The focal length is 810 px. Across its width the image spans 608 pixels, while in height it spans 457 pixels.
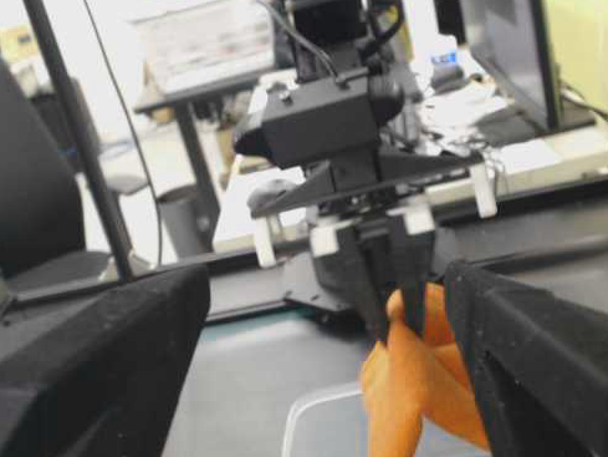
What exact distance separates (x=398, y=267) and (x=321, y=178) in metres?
0.078

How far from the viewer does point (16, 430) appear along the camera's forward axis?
0.261 feet

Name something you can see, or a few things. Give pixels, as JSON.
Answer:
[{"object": "tub", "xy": [316, 442]}, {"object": "towel", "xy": [415, 379]}]

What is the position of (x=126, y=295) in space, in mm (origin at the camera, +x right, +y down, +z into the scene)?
(-28, 10, 125)

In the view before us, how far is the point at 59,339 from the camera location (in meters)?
0.102

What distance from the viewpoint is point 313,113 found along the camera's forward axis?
1.426 feet

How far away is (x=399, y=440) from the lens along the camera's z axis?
0.340 metres

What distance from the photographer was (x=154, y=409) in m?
0.128

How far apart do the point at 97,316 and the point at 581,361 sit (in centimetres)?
6.4

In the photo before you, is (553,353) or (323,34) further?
(323,34)

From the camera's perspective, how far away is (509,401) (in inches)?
4.95

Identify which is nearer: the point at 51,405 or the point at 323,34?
the point at 51,405

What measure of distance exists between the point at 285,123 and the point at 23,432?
0.364 meters

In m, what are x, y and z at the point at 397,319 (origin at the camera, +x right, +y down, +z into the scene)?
(0.048, 0.047, 0.417)

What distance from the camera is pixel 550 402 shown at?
10.1cm

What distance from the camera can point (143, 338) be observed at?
0.117m

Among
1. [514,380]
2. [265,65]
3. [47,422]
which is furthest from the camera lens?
[265,65]

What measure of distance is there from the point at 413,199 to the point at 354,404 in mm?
151
